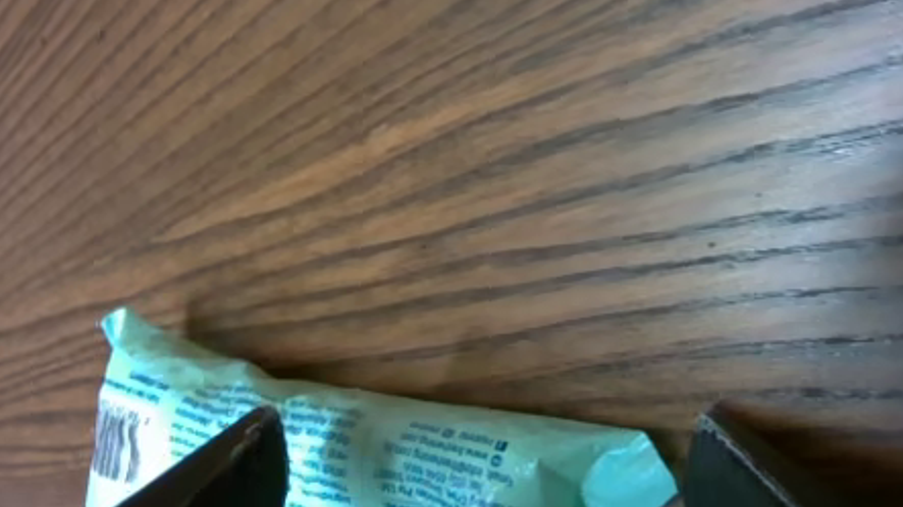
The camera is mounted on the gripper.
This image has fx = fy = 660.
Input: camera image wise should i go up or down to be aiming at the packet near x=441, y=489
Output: Down
